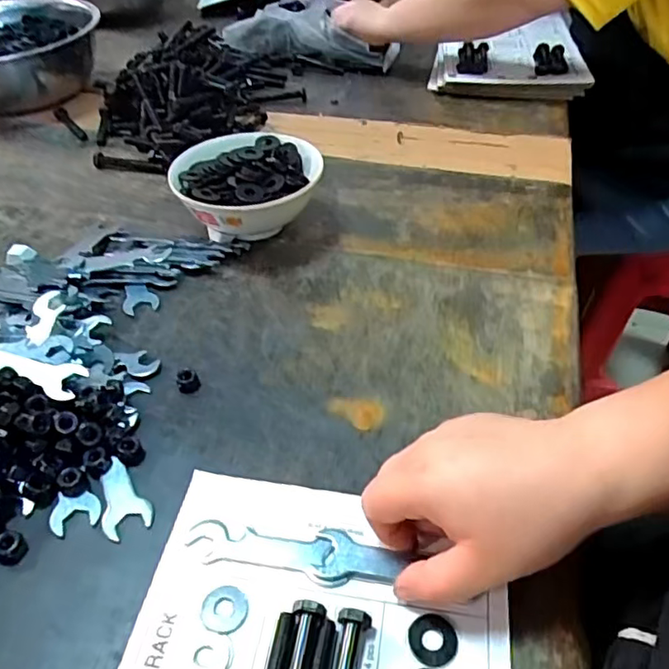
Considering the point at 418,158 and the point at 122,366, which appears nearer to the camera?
the point at 122,366

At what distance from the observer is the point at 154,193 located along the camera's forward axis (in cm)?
63.2

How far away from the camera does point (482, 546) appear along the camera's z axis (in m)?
0.276

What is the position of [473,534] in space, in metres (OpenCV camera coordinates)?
(0.065, 0.094, 0.278)

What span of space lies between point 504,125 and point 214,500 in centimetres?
59.4

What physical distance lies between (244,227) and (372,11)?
19.66 inches

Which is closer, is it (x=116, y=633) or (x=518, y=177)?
(x=116, y=633)

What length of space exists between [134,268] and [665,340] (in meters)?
1.463

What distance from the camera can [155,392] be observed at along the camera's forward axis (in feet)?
1.424

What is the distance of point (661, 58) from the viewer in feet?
2.487

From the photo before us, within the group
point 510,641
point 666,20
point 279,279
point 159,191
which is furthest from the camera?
point 666,20

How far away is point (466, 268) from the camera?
1.742 ft

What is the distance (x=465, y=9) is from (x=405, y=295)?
1.498ft

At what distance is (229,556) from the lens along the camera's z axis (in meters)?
0.338

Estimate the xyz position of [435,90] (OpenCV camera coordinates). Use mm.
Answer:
(142, -343, 831)

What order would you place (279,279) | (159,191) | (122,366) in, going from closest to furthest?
(122,366) → (279,279) → (159,191)

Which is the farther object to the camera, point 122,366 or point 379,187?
point 379,187

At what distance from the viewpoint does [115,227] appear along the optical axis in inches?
23.00

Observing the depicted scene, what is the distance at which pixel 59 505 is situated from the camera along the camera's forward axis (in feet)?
1.200

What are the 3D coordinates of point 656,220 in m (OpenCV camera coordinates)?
(0.471, -0.166, 0.867)

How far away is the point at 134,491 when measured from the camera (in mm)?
373

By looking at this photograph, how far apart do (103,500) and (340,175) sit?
0.423 metres

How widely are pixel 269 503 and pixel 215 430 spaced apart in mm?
74
